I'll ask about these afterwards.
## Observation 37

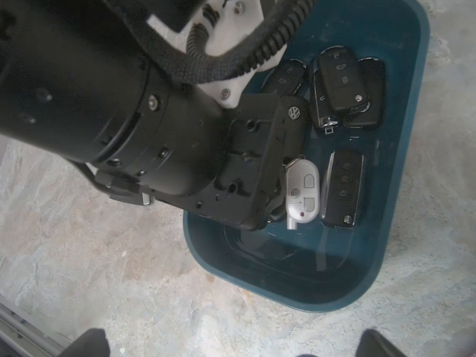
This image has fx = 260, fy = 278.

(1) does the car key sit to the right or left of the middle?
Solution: right
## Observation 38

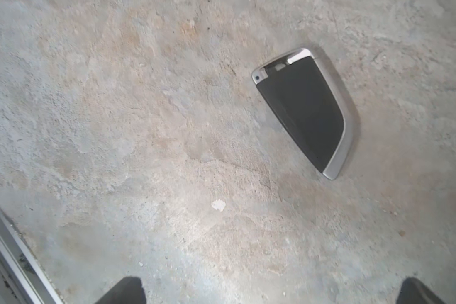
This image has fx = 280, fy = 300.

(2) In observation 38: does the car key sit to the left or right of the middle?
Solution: right
